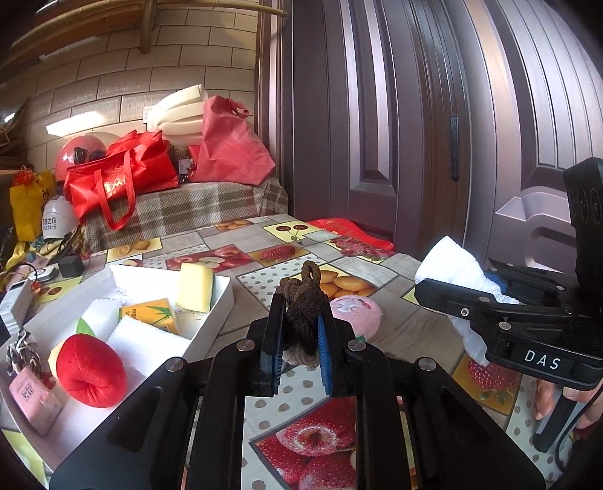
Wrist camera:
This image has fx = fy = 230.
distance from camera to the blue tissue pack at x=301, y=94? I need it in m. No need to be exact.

No blue tissue pack in view

Say how far point x=399, y=238 is from point x=302, y=440. I need it in m. No need to be exact.

0.68 m

Find the yellow sponge. Give the pixel, then the depth in m.

x=195, y=287, 0.26 m

Where in the image can you see a yellow packet?

x=151, y=315

What's the distance to point x=449, y=169 from the camera position? I need it in m. No need to be exact.

0.41 m

